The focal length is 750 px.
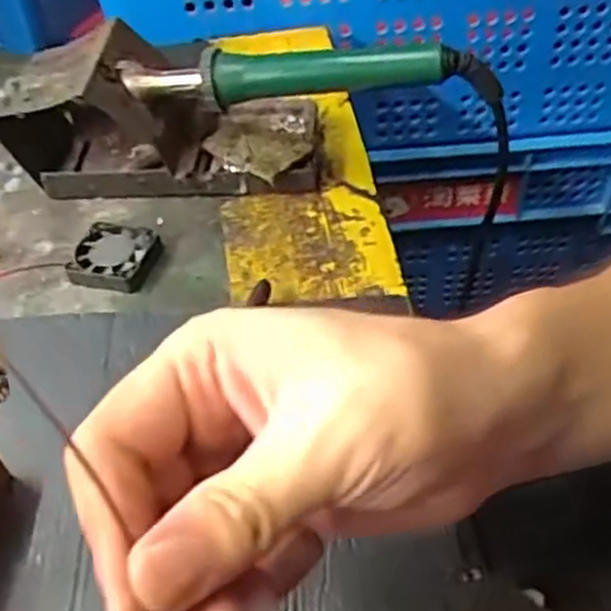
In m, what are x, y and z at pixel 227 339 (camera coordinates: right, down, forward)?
(-0.021, 0.009, 0.203)

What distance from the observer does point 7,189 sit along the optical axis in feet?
1.54

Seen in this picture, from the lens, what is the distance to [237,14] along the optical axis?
0.59 metres

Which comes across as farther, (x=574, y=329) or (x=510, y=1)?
(x=510, y=1)

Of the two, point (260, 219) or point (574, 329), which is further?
point (260, 219)

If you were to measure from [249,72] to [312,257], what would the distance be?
0.10m

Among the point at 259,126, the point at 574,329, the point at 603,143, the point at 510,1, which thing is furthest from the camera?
the point at 603,143

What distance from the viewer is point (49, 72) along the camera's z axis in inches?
17.26

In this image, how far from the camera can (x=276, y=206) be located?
1.439 ft

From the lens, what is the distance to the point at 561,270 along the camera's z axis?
832mm

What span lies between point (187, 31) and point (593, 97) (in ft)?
1.17

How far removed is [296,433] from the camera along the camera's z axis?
184mm

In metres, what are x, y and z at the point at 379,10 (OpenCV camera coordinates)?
(0.058, -0.231, 0.597)

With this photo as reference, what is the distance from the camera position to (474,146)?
0.69 meters

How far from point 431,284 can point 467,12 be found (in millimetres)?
313

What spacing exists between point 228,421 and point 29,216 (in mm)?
295

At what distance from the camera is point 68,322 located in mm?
382

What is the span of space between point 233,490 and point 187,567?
0.02 meters

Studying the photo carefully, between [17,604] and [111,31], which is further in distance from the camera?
[111,31]

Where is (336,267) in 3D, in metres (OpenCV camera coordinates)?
(0.016, -0.020, 0.402)

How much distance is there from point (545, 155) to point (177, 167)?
0.39 meters

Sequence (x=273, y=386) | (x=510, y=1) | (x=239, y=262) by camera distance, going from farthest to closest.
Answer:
(x=510, y=1), (x=239, y=262), (x=273, y=386)

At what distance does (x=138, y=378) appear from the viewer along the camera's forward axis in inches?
7.79
